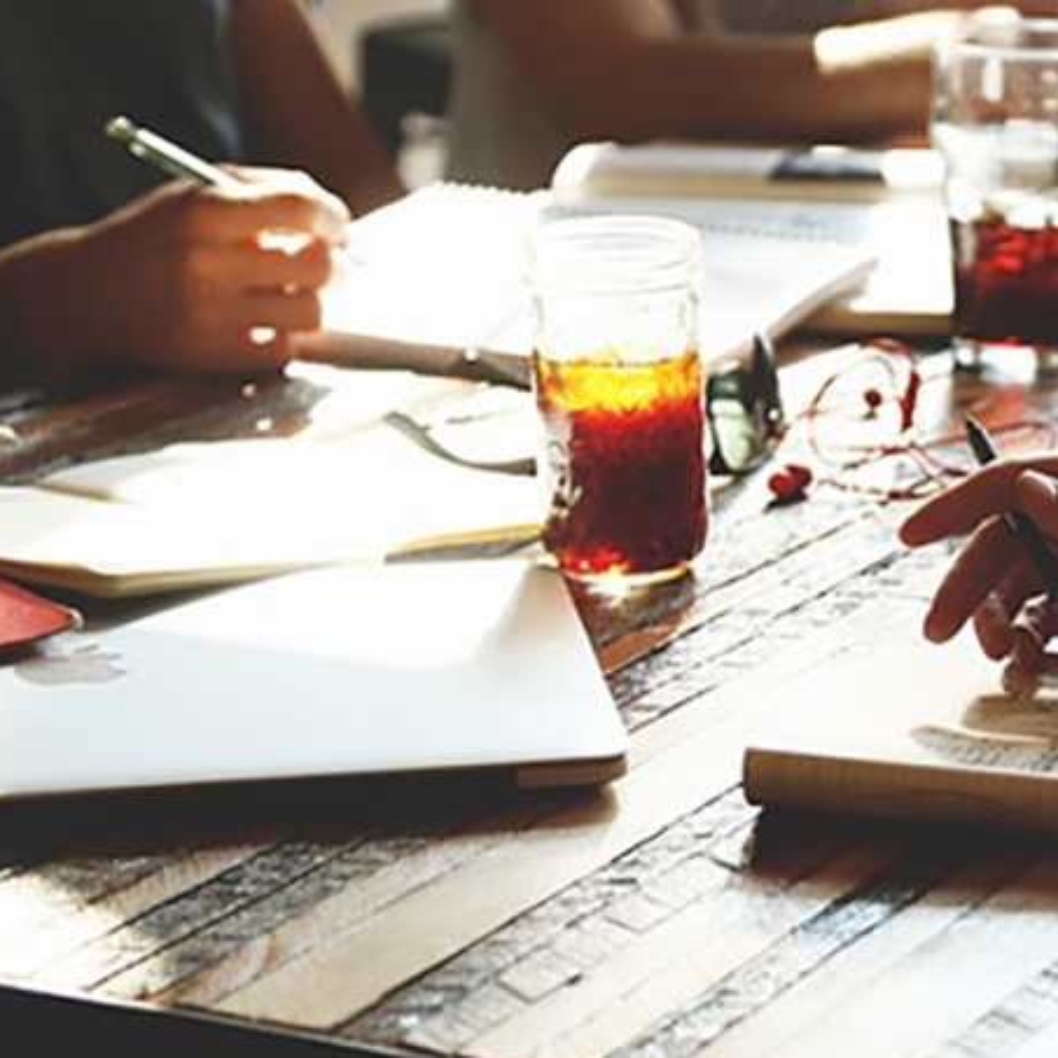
What distance is the spiral notebook at (484, 290) from the camera at?
1.70 m

For this image, determine the depth of the sunglasses.
1.51 m

Of the two, the glass of iced tea at (622, 395) and pixel (622, 89), which one is farther back?
pixel (622, 89)

Is pixel (900, 265) at less than 0.8 m from the camera? (yes/no)
no

